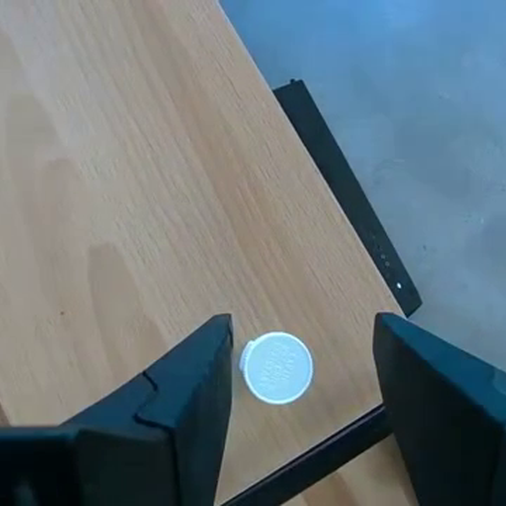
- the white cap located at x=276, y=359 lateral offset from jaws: Left: 0.8 cm
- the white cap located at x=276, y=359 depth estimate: 17.0 cm
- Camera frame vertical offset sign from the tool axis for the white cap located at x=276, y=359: Down
